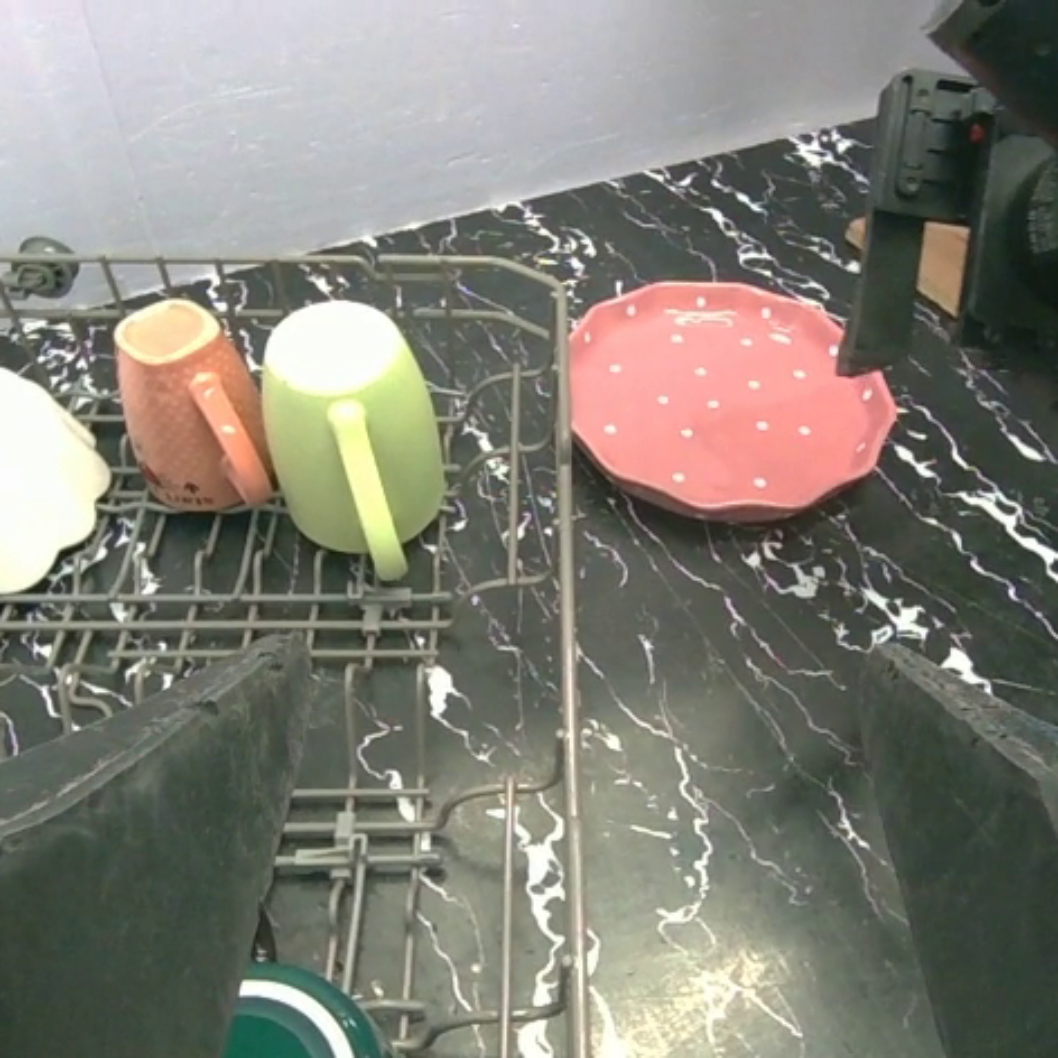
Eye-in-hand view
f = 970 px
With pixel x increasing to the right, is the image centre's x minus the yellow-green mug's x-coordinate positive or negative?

positive

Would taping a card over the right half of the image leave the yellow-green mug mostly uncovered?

yes

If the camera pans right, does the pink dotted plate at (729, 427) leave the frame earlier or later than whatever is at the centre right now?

later

